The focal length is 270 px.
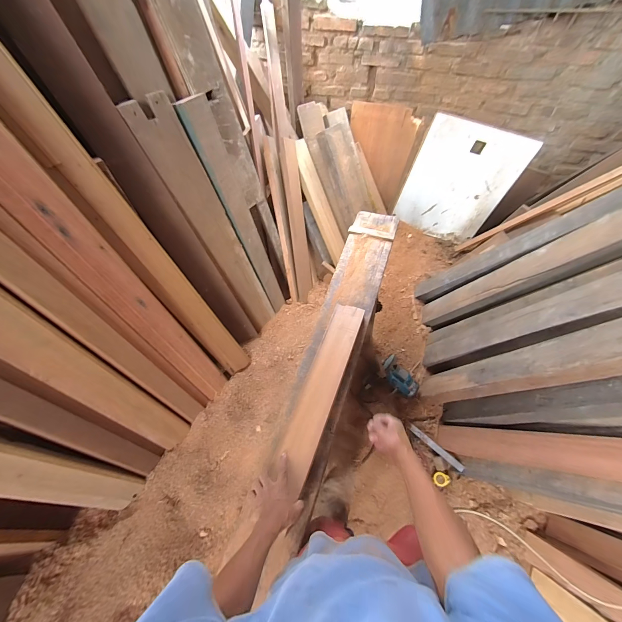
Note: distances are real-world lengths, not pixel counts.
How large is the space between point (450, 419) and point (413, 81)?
5.484 feet

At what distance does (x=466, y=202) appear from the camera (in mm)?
1681

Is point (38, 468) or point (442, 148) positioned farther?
point (442, 148)

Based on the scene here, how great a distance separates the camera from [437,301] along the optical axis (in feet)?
4.897

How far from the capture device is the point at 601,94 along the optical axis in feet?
3.940

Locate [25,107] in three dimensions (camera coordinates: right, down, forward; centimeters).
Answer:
(-57.9, -41.4, 55.5)

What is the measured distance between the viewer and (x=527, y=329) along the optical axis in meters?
0.943

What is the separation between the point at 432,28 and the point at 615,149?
103.7 centimetres

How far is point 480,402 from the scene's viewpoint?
114.3 centimetres

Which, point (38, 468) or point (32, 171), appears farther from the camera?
point (38, 468)

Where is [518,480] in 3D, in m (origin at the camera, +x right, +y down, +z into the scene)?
(0.762, 0.621, 1.004)

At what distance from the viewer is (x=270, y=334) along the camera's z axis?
4.327 ft

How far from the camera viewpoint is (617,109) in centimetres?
123.0

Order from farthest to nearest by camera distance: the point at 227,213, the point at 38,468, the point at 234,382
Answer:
the point at 234,382
the point at 227,213
the point at 38,468

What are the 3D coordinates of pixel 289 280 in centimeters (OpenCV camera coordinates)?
(-11.4, -16.3, 146.1)

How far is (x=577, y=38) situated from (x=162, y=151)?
1.631 metres

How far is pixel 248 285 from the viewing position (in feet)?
3.855

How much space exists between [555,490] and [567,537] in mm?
388

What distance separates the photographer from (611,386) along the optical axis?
734mm

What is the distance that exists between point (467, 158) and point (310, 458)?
5.607ft

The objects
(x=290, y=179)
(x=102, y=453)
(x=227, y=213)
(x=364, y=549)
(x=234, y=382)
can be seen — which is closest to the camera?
(x=364, y=549)

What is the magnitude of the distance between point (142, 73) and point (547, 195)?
1894 millimetres

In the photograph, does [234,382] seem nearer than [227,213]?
No
